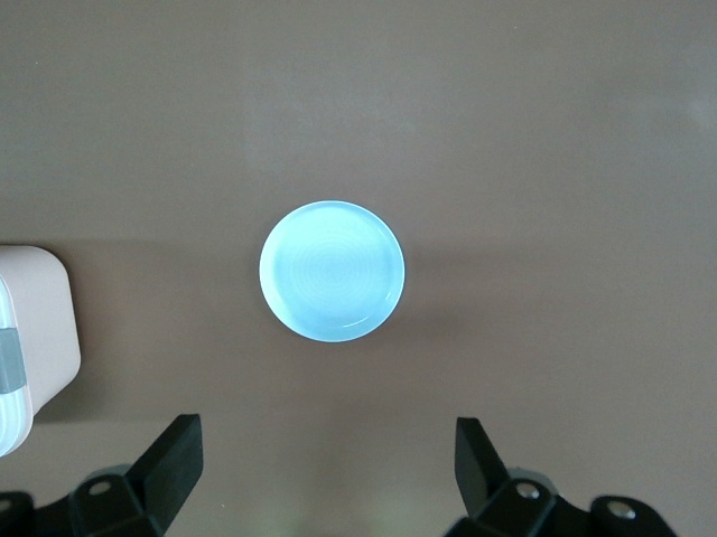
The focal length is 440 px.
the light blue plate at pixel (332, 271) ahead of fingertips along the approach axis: 405 millimetres
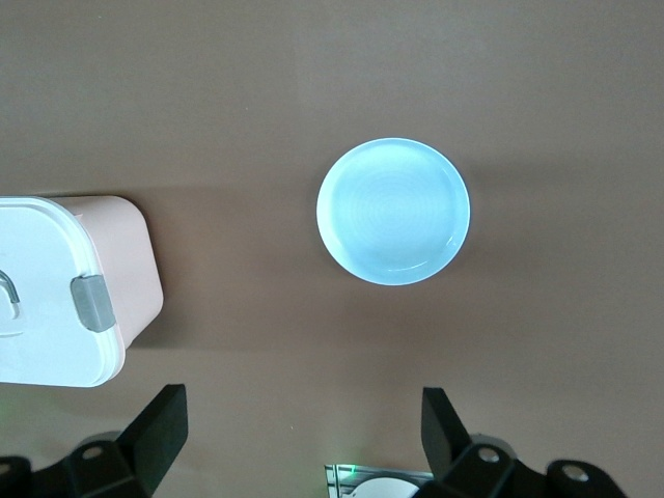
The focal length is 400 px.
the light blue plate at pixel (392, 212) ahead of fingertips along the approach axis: 344 millimetres
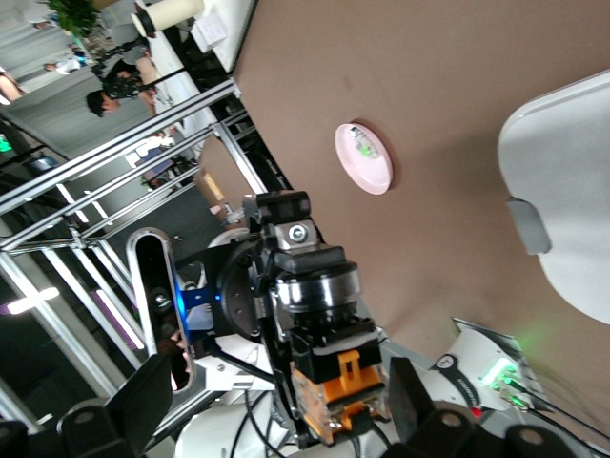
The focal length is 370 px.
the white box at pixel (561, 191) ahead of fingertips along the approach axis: 169 millimetres
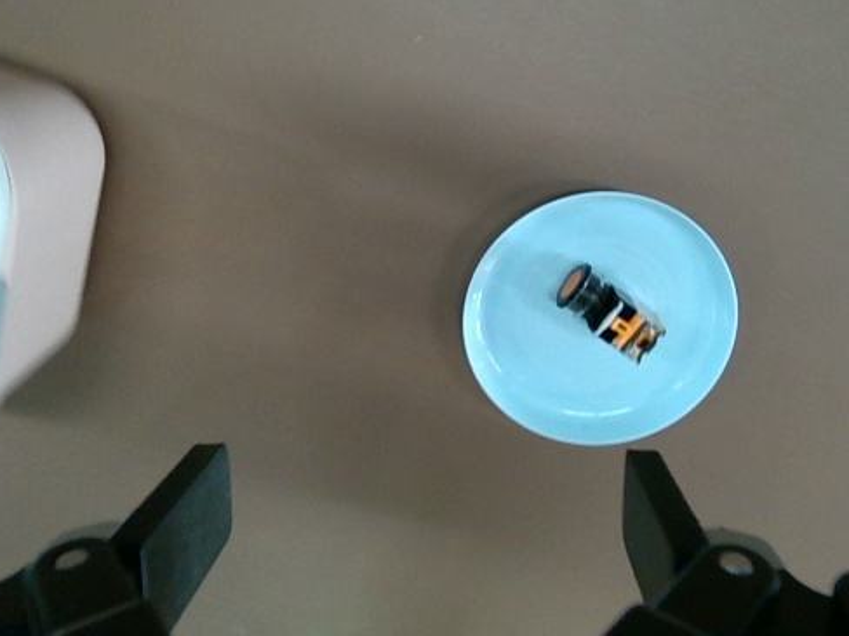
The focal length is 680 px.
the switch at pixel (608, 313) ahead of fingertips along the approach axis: 263 millimetres
